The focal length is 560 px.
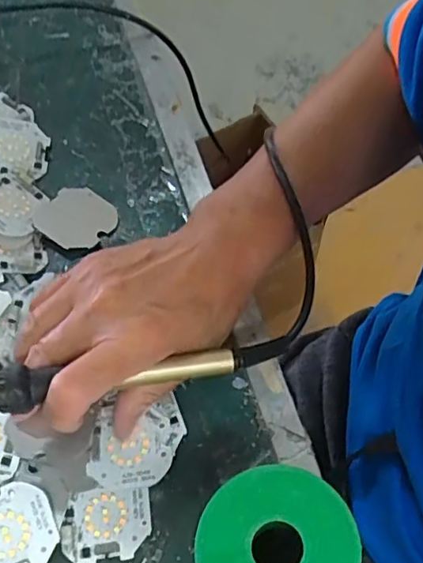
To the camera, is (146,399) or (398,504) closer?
(146,399)

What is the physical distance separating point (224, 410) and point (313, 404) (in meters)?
0.169

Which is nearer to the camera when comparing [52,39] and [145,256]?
[145,256]

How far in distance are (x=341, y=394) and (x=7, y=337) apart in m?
0.266

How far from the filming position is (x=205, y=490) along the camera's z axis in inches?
11.88

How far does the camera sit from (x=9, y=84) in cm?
44.9

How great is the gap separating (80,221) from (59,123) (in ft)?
0.291

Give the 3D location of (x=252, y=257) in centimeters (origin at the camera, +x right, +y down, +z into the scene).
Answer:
(2.2, -1.2, 29.8)

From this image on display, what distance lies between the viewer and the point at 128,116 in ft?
1.423

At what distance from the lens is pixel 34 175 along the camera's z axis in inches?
15.94

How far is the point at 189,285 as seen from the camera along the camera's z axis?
0.909 feet

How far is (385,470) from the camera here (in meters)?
0.365

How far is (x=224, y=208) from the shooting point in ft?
1.022

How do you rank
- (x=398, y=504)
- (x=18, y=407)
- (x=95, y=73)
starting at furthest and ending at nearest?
(x=95, y=73) → (x=398, y=504) → (x=18, y=407)

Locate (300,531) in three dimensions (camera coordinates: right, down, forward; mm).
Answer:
(37, 106, 225)

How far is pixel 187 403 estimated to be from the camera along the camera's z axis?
32.7cm

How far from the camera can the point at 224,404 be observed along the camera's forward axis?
32.7 centimetres

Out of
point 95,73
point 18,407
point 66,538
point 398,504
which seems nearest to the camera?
point 18,407

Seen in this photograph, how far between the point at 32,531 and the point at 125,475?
0.053 metres

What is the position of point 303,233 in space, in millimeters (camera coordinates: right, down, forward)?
(50, -26, 308)

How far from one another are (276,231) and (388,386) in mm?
161

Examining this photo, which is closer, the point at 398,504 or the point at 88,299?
the point at 88,299

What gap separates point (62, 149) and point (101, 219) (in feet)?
0.230
